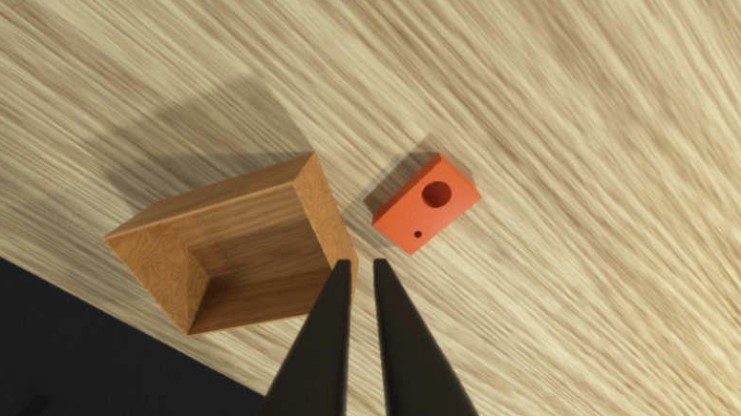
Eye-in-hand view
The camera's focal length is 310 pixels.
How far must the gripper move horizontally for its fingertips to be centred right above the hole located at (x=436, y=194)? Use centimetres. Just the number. 4.2
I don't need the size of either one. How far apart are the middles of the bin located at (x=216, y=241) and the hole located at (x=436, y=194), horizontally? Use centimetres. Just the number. 13.6
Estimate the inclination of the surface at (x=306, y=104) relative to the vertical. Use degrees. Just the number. 90
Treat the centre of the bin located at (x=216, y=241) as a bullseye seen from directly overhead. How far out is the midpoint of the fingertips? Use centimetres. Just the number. 10.4
